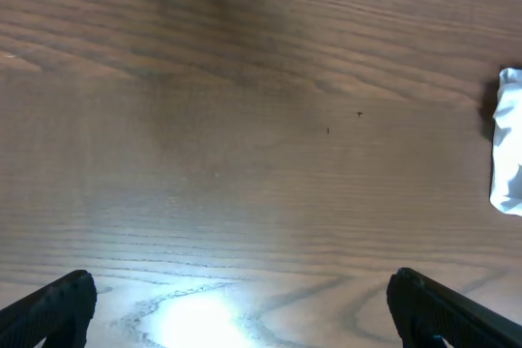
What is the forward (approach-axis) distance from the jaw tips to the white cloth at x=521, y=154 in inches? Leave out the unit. 9.9
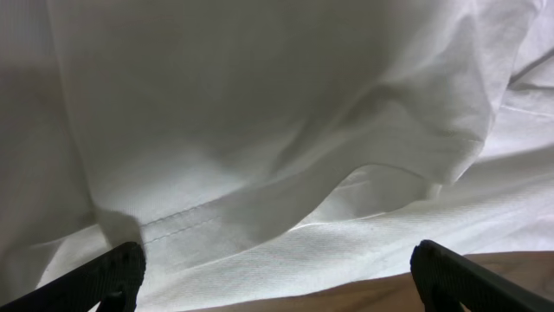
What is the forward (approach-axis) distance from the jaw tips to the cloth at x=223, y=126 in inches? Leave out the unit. 0.9
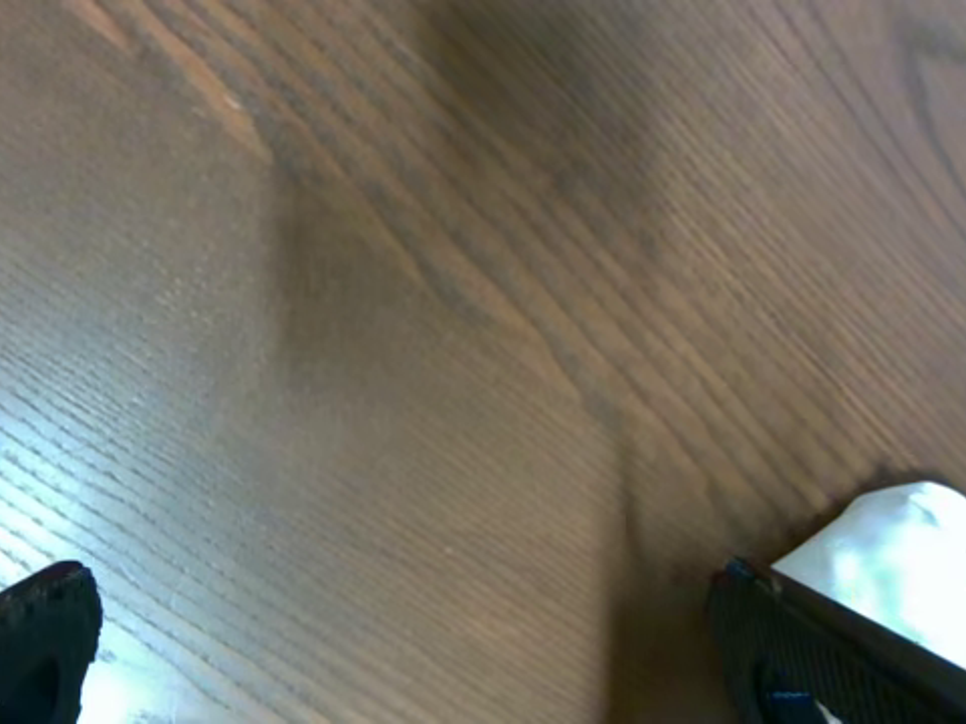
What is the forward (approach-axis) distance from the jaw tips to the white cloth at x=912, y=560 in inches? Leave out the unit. 6.8
